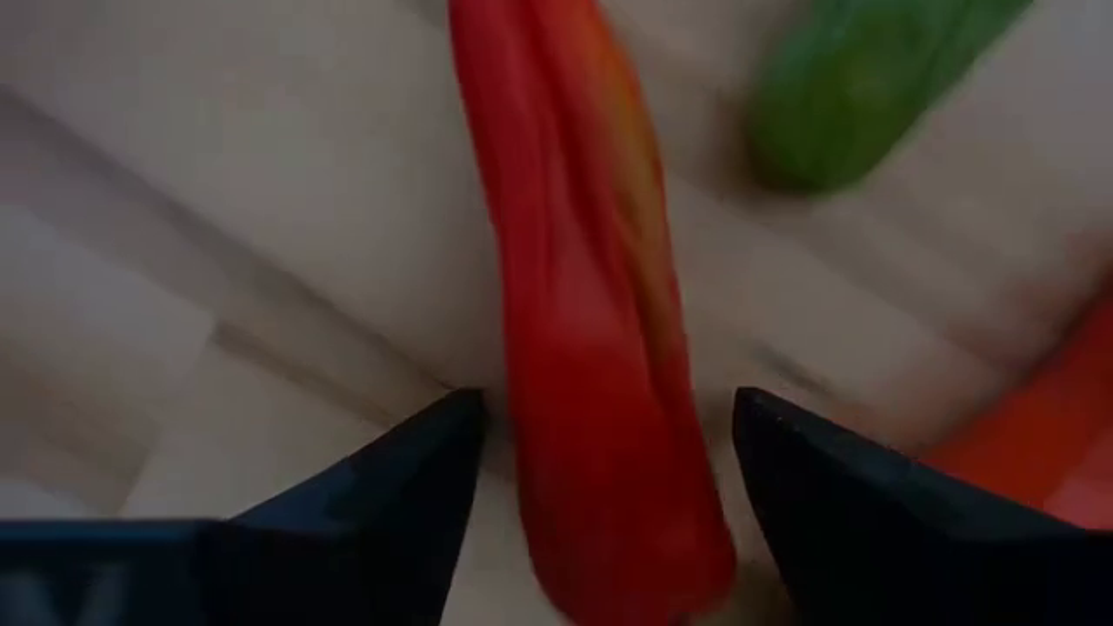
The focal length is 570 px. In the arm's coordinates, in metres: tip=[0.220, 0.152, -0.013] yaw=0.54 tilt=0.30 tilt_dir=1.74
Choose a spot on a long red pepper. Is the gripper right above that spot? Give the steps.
Long red pepper: pixel (592, 348)
Spot straight below the gripper: (612, 416)
Error right in the picture ≈ -0.009 m
Error up in the picture ≈ 0.017 m
Picture right, in the arm's axes = (cos(yaw), sin(yaw)) = (cos(0.54), sin(0.54)) = (0.858, 0.514)
Picture up, in the arm's axes = (-sin(yaw), cos(yaw)) = (-0.514, 0.858)
Move = error right × picture right + error up × picture up = -0.009 × (0.858, 0.514) + 0.017 × (-0.514, 0.858) = (-0.016, 0.010) m
New position = tip + move = (0.220, 0.152) + (-0.016, 0.010) = (0.204, 0.162) m
Distance to move = √((-0.016)² + 0.010²) = 0.019 m
Lined up (within 0.02 m)? 0.019 < 0.02, so yes
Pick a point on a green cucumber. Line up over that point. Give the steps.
Green cucumber: pixel (863, 79)
Spot straight below the gripper: (612, 416)
Error right in the picture ≈ 0.036 m
Error up in the picture ≈ 0.058 m
Picture right, in the arm's axes = (cos(yaw), sin(yaw)) = (cos(0.54), sin(0.54)) = (0.858, 0.514)
Picture up, in the arm's axes = (-sin(yaw), cos(yaw)) = (-0.514, 0.858)
Move = error right × picture right + error up × picture up = 0.036 × (0.858, 0.514) + 0.058 × (-0.514, 0.858) = (0.001, 0.068) m
New position = tip + move = (0.220, 0.152) + (0.001, 0.068) = (0.221, 0.220) m
Distance to move = √(0.001² + 0.068²) = 0.068 m
Already lined up (within 0.02 m)? 0.068 ≥ 0.02, so no
